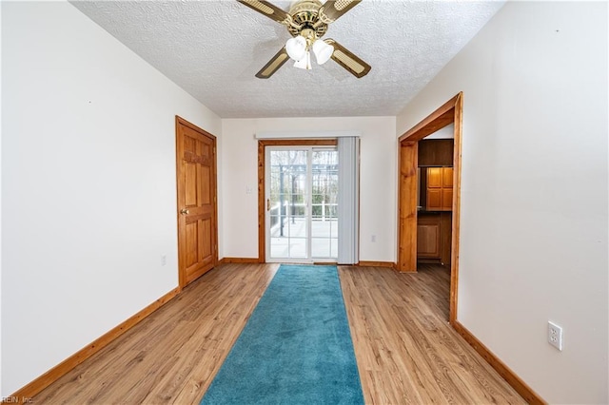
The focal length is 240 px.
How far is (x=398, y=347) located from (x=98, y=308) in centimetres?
228

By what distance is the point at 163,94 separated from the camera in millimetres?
2508

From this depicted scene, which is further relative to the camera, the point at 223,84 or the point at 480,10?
the point at 223,84

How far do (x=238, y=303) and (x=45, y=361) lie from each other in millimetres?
1410

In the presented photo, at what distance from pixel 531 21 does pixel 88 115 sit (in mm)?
2863

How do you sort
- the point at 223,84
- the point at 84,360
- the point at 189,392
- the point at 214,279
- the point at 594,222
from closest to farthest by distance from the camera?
1. the point at 594,222
2. the point at 189,392
3. the point at 84,360
4. the point at 223,84
5. the point at 214,279

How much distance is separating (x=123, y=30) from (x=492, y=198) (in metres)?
2.98

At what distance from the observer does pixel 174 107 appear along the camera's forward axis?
2705mm

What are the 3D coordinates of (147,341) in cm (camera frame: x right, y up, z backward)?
(-125, -111, -188)

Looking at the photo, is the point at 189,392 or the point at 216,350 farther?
the point at 216,350

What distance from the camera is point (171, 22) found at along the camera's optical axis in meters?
1.70

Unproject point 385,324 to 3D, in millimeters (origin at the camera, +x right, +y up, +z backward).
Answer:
(735, -1104, -2137)

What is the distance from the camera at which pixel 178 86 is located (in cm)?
276

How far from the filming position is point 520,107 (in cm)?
140

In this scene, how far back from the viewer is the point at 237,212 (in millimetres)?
4062

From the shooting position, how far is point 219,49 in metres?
2.02

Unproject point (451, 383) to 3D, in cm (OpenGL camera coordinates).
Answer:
(91, -113, -147)

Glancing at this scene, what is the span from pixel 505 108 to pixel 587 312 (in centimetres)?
118

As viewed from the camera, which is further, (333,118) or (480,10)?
(333,118)

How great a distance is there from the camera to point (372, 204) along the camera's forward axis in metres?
3.89

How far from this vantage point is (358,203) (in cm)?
386

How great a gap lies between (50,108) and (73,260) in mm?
978

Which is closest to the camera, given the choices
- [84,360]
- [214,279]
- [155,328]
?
[84,360]
